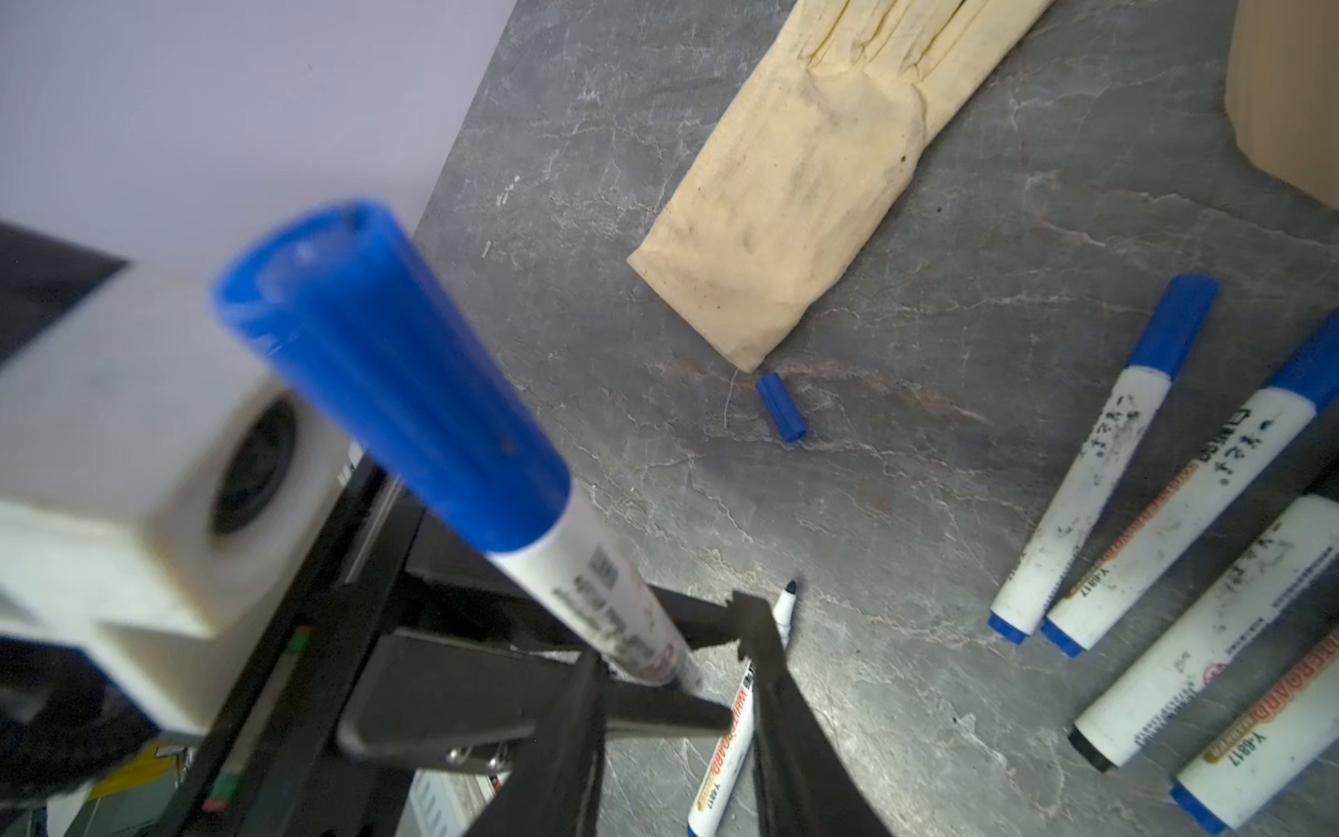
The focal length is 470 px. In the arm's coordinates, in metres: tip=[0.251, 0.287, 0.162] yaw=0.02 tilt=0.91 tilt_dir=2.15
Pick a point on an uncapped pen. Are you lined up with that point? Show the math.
Uncapped pen: at (723, 755)
Where the gripper would land if it went straight down: (857, 595)
Gap right in the image ≈ -0.065 m
Gap up in the image ≈ -0.069 m
Image right, in the arm's axes = (cos(yaw), sin(yaw)) = (cos(0.02), sin(0.02)) = (1.000, 0.020)
Image up, in the arm's axes = (-sin(yaw), cos(yaw)) = (-0.020, 1.000)
Move = gap right × image right + gap up × image up = -0.065 × (1.000, 0.020) + (-0.069) × (-0.020, 1.000) = (-0.064, -0.070) m
Goal = tip + move = (0.251, 0.287) + (-0.064, -0.070) = (0.187, 0.217) m
Distance to move = √((-0.064)² + (-0.070)²) = 0.095 m
Lined up (within 0.02 m)? 0.095 ≥ 0.02, so no
